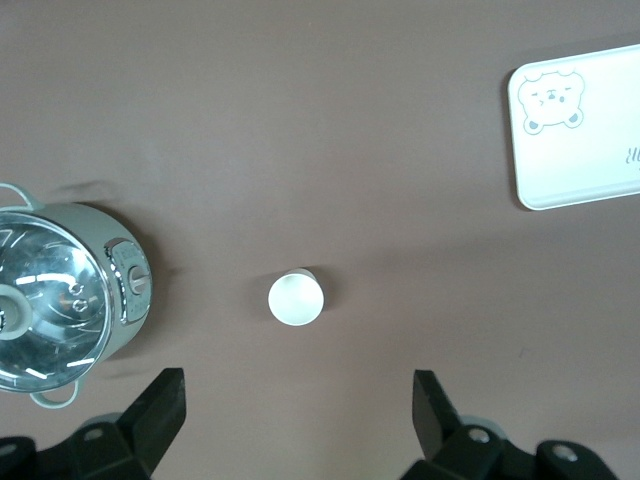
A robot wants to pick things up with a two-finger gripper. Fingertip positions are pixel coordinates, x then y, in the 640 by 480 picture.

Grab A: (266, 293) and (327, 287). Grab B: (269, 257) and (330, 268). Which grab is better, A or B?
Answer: A

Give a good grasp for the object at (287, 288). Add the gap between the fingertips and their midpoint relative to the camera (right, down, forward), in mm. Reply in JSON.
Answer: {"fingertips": [[266, 287], [327, 300]], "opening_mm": 90, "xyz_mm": [-38, 73, 570]}

